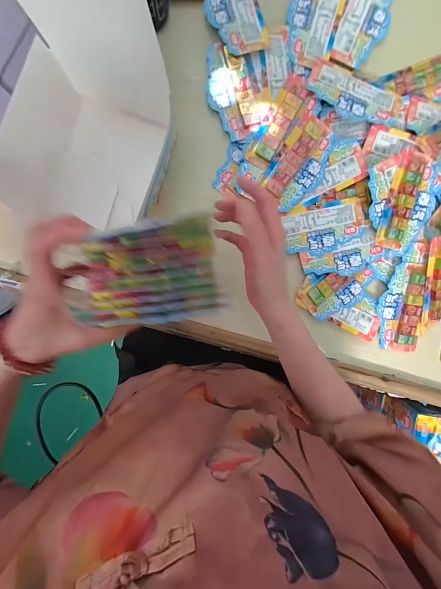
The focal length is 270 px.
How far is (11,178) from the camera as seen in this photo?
0.328 m

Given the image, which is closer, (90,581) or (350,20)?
(90,581)

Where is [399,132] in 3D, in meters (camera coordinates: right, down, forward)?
(0.274, -0.249, 0.410)

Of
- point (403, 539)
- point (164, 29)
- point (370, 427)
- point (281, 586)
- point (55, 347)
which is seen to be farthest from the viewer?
point (164, 29)

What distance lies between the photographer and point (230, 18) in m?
0.394

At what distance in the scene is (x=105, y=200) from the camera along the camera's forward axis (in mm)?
438

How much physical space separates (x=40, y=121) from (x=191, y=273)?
28.9 cm

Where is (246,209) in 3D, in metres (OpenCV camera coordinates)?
(0.025, -0.082, 0.259)

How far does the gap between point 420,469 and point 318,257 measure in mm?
287

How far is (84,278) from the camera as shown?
240 millimetres

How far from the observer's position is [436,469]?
258 mm

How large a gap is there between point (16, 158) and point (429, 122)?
592 mm

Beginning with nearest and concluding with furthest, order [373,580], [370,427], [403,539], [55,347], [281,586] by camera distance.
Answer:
[281,586] → [373,580] → [403,539] → [55,347] → [370,427]

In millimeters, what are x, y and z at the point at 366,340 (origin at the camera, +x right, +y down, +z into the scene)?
(242, 76, 443)

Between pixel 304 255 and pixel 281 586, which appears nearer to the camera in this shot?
pixel 281 586

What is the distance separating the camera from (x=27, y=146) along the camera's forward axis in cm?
33.4

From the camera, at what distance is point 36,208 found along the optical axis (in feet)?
1.198

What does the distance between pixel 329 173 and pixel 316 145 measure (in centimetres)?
4.7

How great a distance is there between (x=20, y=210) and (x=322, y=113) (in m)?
0.456

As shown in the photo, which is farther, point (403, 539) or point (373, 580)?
point (403, 539)

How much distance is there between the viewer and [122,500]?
0.175 meters

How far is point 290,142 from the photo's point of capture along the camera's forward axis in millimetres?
402

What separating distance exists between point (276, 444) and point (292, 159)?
1.242 ft
